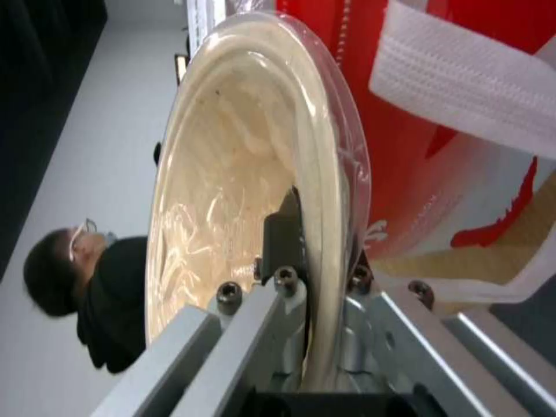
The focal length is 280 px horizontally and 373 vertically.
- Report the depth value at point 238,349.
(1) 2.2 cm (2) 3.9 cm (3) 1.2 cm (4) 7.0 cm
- (4)
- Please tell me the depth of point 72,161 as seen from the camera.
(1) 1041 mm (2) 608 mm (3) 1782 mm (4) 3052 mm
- (4)
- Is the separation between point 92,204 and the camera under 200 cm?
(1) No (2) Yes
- (1)
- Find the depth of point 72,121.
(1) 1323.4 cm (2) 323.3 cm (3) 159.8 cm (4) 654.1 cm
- (2)
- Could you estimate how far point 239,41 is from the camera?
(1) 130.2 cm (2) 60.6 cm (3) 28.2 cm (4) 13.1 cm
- (4)
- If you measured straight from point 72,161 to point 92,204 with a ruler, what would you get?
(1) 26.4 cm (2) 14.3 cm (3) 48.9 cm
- (3)
